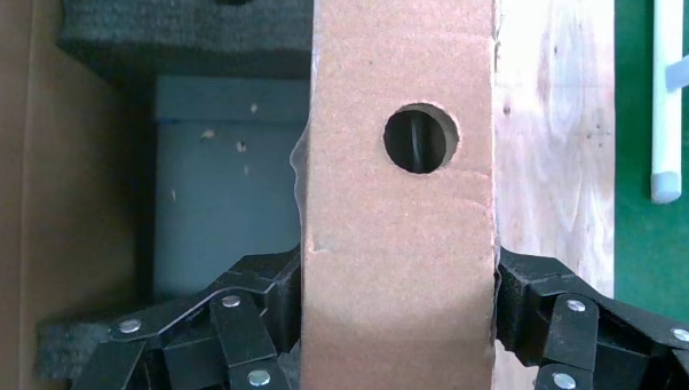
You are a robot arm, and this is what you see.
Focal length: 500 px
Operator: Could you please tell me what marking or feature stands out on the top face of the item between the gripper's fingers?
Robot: A round hole
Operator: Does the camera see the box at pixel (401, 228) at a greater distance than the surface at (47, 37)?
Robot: No.
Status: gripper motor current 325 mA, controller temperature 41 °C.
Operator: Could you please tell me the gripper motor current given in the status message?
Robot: The gripper motor current is 325 mA.
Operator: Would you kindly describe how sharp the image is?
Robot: Fairly clear, slightly soft
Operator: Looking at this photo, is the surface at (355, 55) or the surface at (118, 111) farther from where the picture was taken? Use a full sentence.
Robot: Between the surface at (118, 111) and the surface at (355, 55), the one that lies farther from the camera is the surface at (118, 111).
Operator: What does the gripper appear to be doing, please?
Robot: Gripping a cardboard box
